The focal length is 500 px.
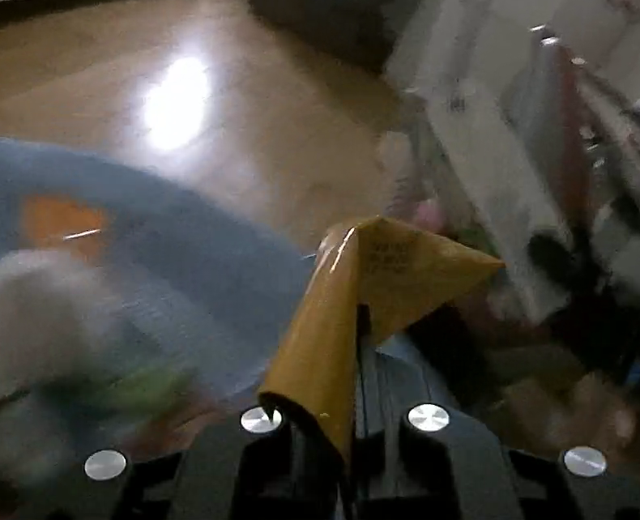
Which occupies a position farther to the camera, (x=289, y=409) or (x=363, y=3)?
(x=363, y=3)

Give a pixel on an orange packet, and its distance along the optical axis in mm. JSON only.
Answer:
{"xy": [65, 219], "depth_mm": 302}

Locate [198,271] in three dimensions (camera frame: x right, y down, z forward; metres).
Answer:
(-0.081, 0.009, 0.331)

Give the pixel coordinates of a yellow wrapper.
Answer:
[356, 300]

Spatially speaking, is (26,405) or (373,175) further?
(373,175)

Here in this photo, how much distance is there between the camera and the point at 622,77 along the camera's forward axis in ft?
6.640

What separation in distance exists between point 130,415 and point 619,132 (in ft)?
2.242

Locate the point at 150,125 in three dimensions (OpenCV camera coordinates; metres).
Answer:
(-0.524, -0.399, 1.434)

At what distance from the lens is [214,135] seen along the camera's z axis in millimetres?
1562

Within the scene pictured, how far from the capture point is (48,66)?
4.552 ft

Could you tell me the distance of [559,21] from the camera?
1.905m

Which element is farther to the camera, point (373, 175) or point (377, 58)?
point (377, 58)

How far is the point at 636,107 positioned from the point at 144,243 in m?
1.271

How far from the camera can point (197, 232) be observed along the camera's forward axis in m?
0.353

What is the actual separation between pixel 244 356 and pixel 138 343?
0.066 m

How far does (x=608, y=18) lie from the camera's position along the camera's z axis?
77.03 inches

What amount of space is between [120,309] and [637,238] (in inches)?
21.18

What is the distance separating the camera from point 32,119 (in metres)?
1.190

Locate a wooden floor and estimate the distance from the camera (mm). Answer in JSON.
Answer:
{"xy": [162, 81], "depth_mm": 1658}

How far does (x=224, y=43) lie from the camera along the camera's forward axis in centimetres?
216.5
